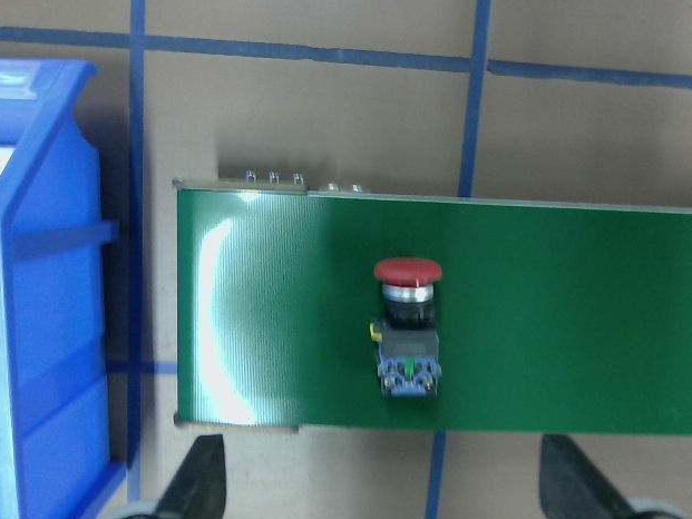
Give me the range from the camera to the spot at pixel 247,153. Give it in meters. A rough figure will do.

0.37 m

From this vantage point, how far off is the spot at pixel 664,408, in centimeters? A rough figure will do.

33 cm

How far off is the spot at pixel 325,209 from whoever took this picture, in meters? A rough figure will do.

0.31 m

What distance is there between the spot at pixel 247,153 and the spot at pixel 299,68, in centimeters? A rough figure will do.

7 cm

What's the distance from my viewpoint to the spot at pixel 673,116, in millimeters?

374 mm

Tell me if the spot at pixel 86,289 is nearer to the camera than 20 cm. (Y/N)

N

